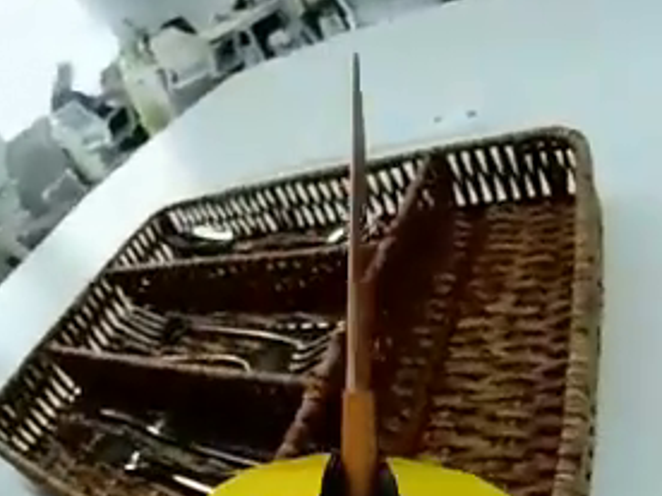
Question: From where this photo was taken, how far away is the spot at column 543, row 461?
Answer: Roughly 164 mm

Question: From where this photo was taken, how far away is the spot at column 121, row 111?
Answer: Roughly 3903 mm

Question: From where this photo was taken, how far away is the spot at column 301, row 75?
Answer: Roughly 885 mm

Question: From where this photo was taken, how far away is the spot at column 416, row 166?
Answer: Roughly 310 mm

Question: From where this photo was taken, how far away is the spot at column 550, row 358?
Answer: Roughly 199 mm

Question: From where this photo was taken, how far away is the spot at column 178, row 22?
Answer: Roughly 3410 mm

